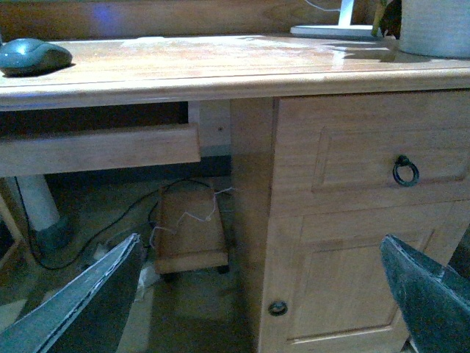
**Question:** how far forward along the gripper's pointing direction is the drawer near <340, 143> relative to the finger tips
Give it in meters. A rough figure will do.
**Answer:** 0.30 m

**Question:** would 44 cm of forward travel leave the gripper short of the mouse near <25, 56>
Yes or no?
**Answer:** no

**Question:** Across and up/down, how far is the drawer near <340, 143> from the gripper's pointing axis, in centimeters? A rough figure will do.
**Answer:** right by 14 cm, down by 9 cm

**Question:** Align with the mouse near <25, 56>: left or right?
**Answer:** left

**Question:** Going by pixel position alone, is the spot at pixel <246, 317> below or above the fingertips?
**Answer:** below

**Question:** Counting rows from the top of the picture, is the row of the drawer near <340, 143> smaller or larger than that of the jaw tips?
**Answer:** smaller

